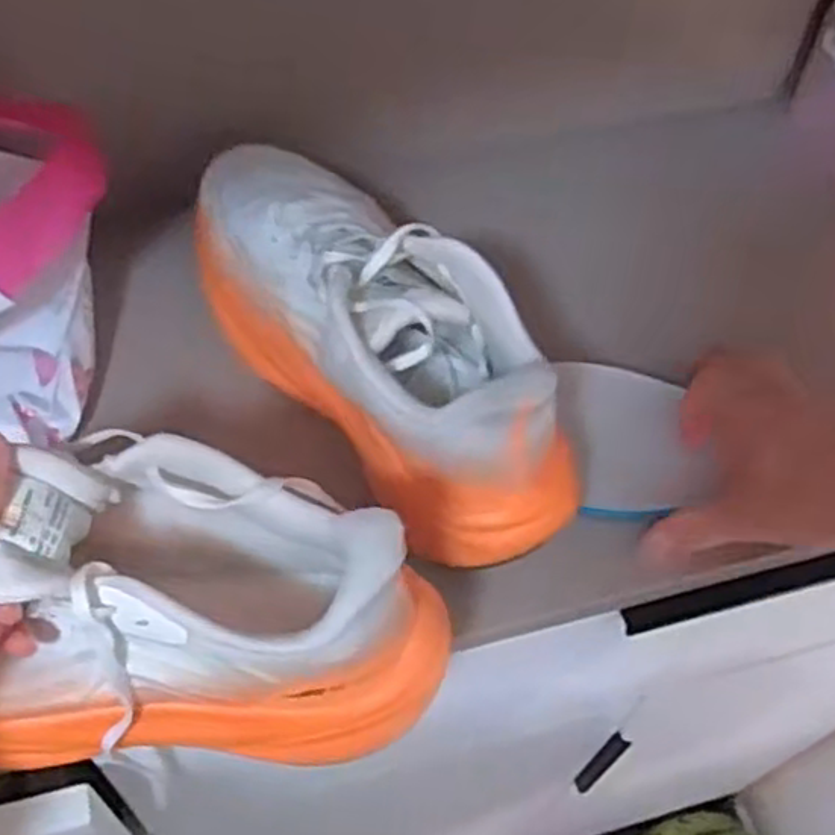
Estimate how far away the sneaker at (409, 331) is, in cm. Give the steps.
Edge pixels: (224, 151), (558, 530)
True size across the view ≈ 23.8 cm
Apparent size = √((558 − 224)² + (530 − 151)²) = 505 px
Focal length ≈ 970 px
Distance = focal length × true size ÷ apparent size = 970 × 23.8 ÷ 505 = 45.7 cm
